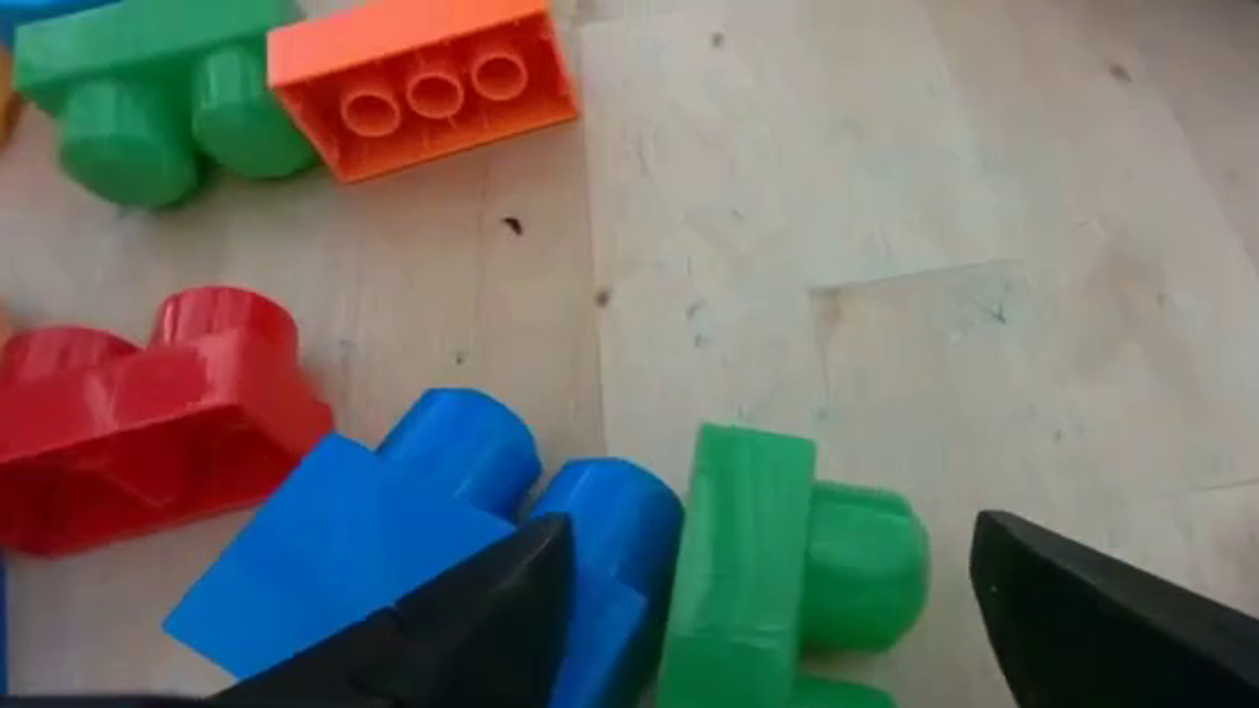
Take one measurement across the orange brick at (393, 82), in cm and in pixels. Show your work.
Actual size ~ 5.8 cm
Opposite edges: (292, 111), (556, 38)
Size in pixels = sqrt((556 - 292)**2 + (111 - 38)**2) = 274 px
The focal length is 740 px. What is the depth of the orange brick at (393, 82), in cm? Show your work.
Depth = focal length * actual size / size in pixels = 740 * 5.8 / 274 = 15.7 cm
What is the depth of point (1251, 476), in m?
0.13
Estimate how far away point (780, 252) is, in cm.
15.4
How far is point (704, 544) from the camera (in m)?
0.10
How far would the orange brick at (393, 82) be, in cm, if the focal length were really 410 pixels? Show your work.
Depth = focal length * actual size / size in pixels = 410 * 5.8 / 274 = 8.7 cm
